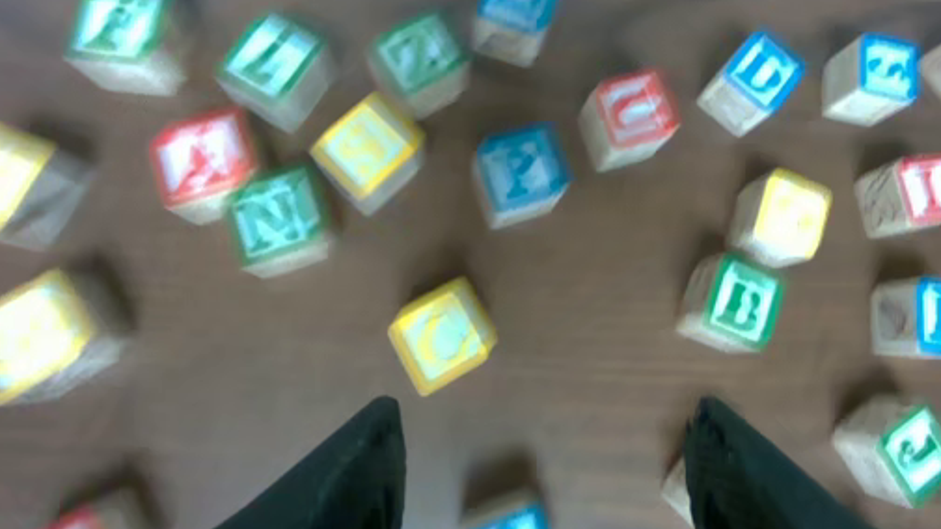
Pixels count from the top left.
To fit around the yellow-faced cube at [444, 332], the fingers should spread 3.6 cm.
The 3D distance between the blue-edged cube at [518, 170] and the yellow-faced cube at [444, 332] comes to 7.2 cm.
